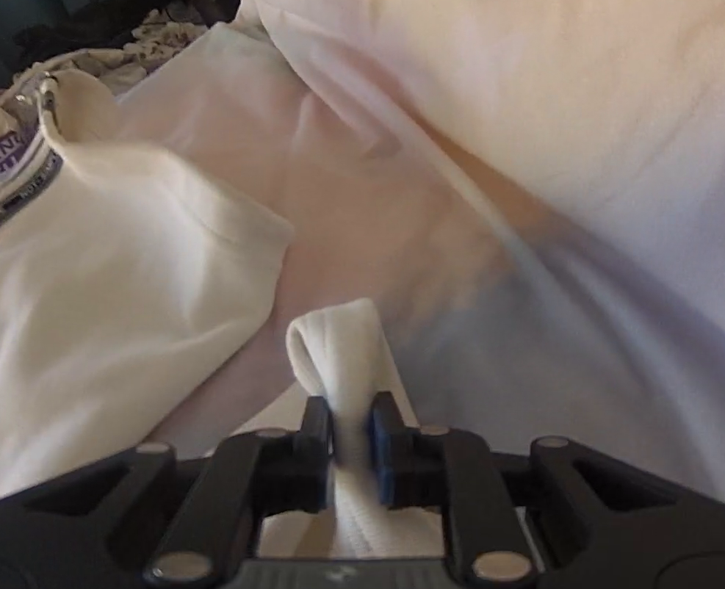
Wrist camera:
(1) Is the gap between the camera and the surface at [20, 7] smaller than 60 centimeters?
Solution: no
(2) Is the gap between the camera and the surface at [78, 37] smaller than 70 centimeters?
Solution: no
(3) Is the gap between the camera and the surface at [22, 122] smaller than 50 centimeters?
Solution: no
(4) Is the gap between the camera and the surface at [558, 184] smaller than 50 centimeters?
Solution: yes
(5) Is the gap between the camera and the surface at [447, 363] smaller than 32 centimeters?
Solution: yes
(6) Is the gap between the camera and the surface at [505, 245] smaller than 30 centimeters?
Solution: yes
